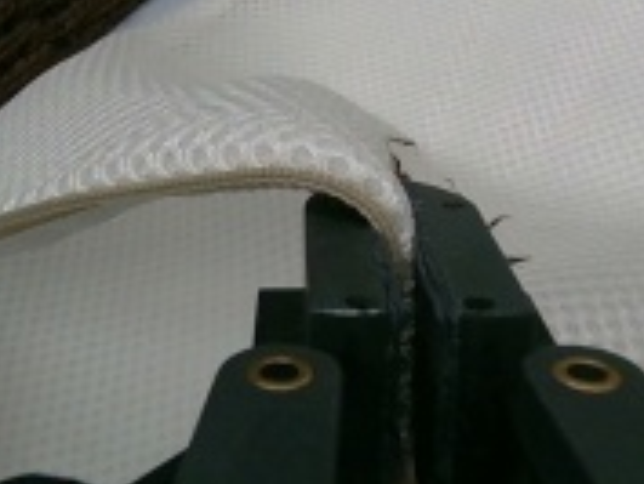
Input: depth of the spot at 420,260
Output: about 9.2 cm
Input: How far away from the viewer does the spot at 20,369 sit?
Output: about 18.7 cm
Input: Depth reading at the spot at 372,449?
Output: about 8.0 cm
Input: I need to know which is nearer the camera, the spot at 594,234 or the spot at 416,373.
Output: the spot at 416,373
